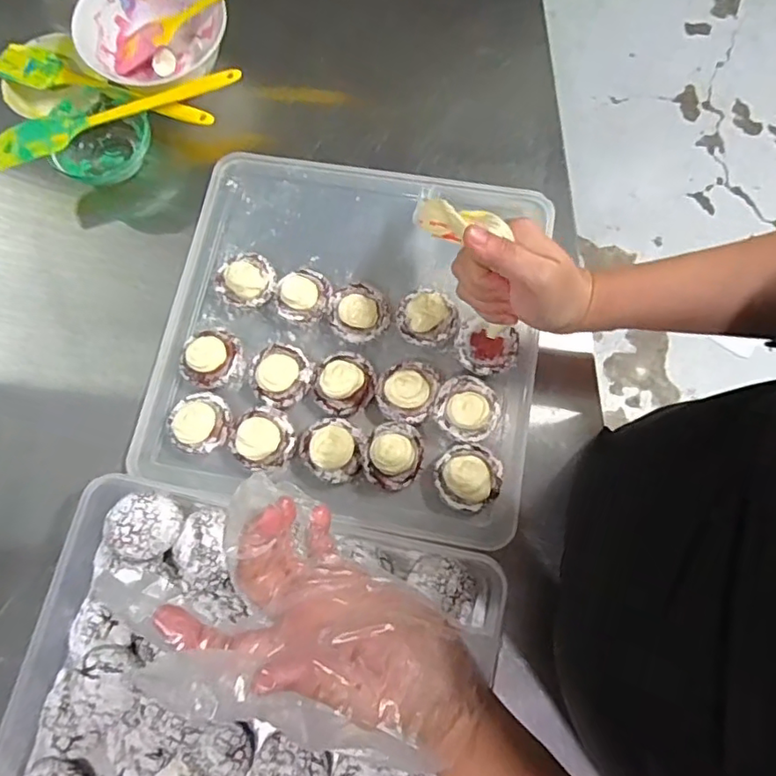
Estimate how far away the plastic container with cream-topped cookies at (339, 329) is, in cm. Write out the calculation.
Opposite edges: (168, 316), (534, 386)
Physical size ≈ 30.3 cm
Size in the image = √((534 - 168)² + (386 - 316)²) = 373 px
Focal length ≈ 580 px
Depth = focal length · physical size / size in the image = 580 · 30.3 / 373 = 47.1 cm
